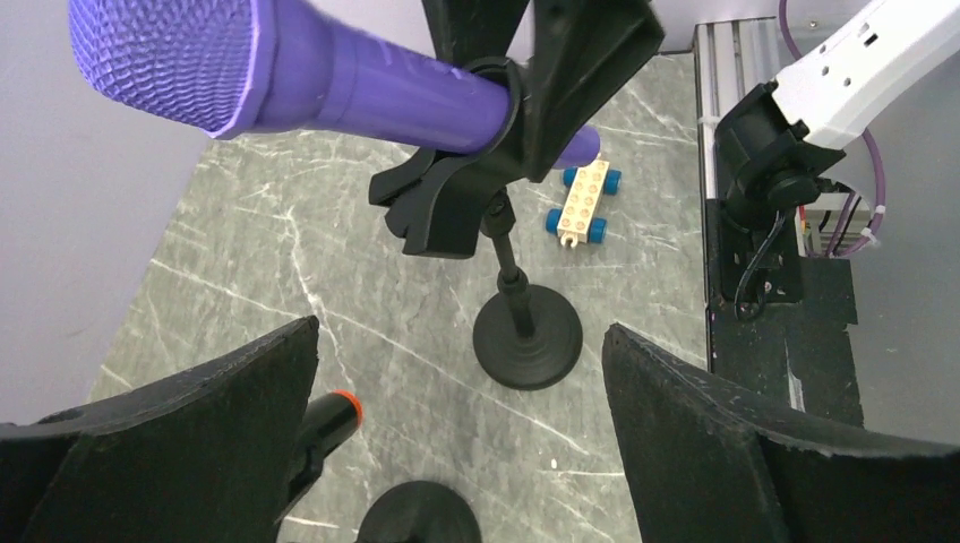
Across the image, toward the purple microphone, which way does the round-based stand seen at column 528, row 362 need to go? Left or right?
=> left
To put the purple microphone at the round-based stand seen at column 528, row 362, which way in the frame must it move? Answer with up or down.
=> down
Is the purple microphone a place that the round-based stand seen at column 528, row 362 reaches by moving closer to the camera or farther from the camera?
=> closer
